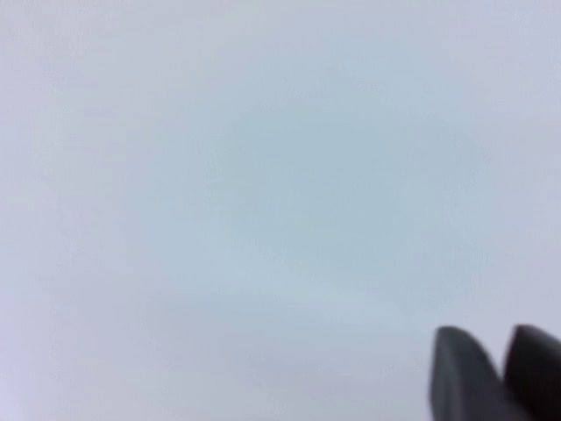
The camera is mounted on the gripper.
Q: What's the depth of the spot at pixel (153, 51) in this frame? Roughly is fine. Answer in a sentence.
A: From the look of it, the spot at pixel (153, 51) is 27 cm from the camera.
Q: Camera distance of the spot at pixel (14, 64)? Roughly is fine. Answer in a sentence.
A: In camera coordinates, the spot at pixel (14, 64) has a depth of 29 cm.
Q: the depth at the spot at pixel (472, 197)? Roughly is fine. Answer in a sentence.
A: The distance between the lens and the spot at pixel (472, 197) is 26 cm.
